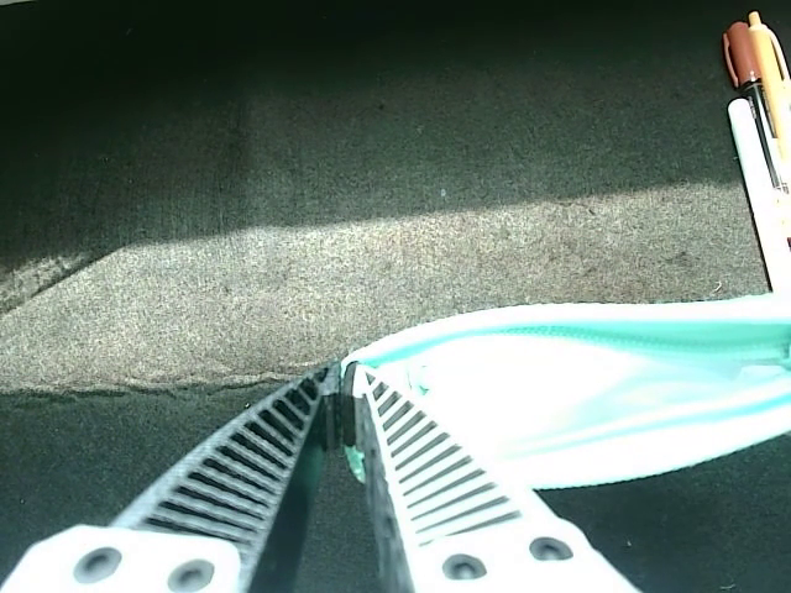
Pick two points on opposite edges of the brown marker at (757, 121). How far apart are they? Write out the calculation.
Real size ≈ 8.1 cm
Edges: (731, 26), (776, 186)
Apparent size = √((776 - 731)² + (186 - 26)²) = 166 px
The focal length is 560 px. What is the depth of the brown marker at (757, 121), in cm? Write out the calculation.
Depth = focal length × real size / apparent size = 560 × 8.1 / 166 = 27.3 cm
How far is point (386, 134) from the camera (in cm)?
29.1
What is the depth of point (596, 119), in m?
0.281
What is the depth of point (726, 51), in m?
0.274
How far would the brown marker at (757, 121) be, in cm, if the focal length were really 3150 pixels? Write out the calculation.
Depth = focal length × real size / apparent size = 3150 × 8.1 / 166 = 153.7 cm
